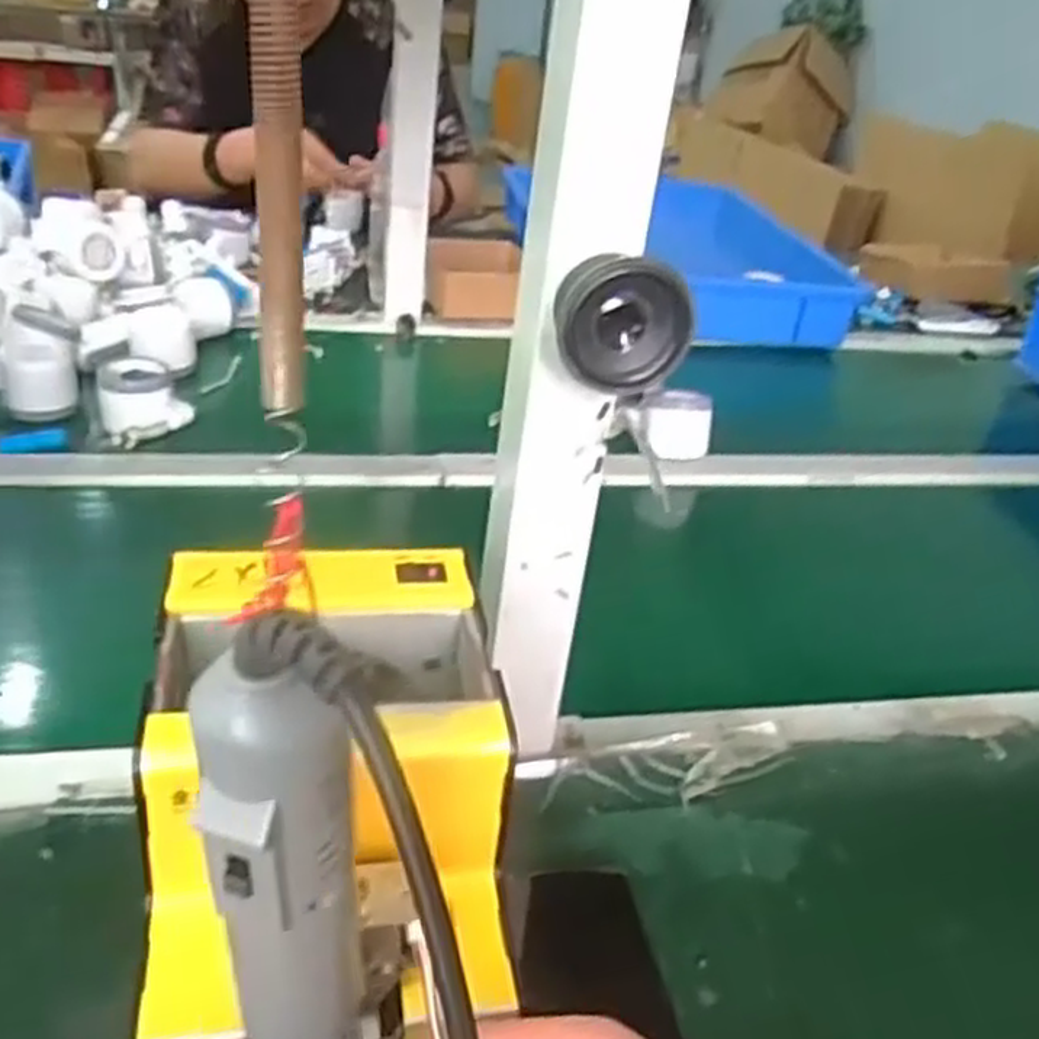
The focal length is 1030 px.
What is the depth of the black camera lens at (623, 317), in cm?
40.7
